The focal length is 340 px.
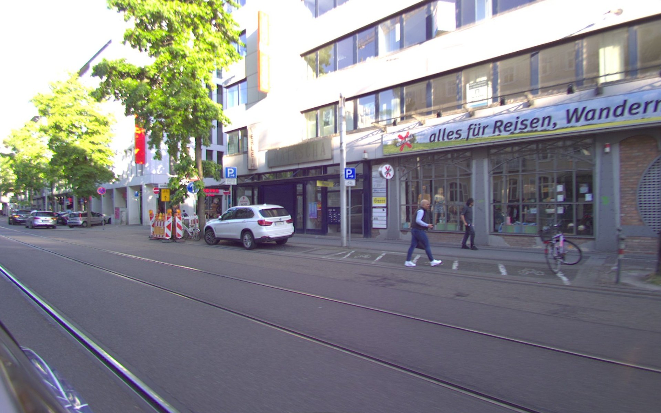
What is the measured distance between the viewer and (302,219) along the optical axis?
19.0 meters

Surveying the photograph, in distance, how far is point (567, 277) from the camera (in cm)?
728

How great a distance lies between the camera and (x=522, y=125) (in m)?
11.6

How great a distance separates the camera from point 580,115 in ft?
34.6

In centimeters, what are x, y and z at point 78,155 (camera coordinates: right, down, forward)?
(-2210, -433, 3074)

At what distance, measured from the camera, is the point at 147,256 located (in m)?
11.3

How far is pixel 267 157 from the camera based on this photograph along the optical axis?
2064 centimetres

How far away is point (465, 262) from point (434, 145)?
18.7 feet

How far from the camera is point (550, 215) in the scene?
13080mm

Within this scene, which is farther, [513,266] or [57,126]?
[57,126]

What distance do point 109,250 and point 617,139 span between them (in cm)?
1775

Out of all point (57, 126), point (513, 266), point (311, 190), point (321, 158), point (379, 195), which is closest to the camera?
point (513, 266)

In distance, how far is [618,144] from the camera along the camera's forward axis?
10377mm

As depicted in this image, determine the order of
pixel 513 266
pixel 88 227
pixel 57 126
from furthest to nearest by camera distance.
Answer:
pixel 88 227 > pixel 57 126 > pixel 513 266

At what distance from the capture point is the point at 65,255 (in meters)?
12.0

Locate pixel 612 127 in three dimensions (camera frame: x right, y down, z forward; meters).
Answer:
(8.40, -2.22, 10.06)

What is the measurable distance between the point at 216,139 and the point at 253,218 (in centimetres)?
2532

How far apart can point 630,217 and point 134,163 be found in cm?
3380

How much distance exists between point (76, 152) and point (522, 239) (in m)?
34.7

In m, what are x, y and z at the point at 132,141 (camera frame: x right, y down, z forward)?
(-19.18, -6.11, 34.08)

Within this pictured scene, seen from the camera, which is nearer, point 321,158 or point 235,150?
point 321,158

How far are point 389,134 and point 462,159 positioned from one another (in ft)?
10.7
